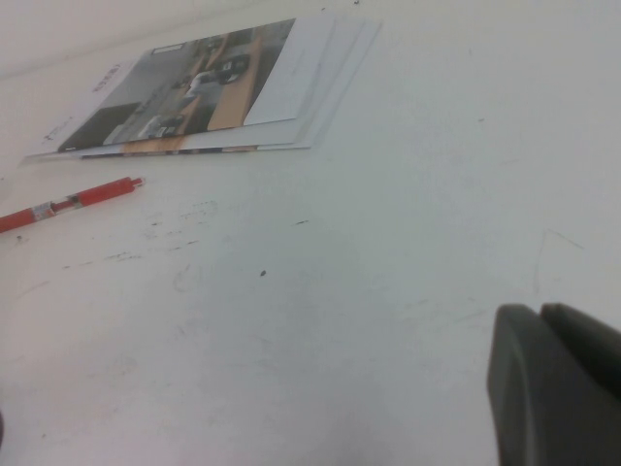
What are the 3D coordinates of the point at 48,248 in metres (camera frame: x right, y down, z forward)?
(-0.192, 0.006, 0.446)

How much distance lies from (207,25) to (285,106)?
282 millimetres

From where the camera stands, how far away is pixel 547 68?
0.440 meters

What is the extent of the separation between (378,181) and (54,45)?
555 mm

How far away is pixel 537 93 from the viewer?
0.417 meters

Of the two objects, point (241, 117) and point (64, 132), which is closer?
point (241, 117)

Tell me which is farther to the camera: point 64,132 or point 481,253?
point 64,132

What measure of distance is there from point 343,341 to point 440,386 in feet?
0.182

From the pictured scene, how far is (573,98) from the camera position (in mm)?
402

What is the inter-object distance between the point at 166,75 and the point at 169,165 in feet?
0.522

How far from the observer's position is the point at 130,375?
327 millimetres

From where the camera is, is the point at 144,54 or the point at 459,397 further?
the point at 144,54

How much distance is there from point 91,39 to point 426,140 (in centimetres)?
51.9

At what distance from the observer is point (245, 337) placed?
322 millimetres

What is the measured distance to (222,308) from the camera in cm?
34.5

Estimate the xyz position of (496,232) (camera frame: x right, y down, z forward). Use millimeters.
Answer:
(106, -4, 324)

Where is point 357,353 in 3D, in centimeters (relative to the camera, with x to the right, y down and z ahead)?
(2.7, 5.6, 28.8)

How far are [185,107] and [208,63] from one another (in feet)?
0.265

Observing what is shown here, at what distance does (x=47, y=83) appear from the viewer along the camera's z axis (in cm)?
71.2

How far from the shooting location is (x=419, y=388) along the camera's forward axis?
26.4 centimetres

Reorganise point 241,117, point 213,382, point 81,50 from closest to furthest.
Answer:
point 213,382 → point 241,117 → point 81,50

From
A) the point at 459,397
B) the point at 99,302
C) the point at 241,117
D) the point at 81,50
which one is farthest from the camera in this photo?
the point at 81,50

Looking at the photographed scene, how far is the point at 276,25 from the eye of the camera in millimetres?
612
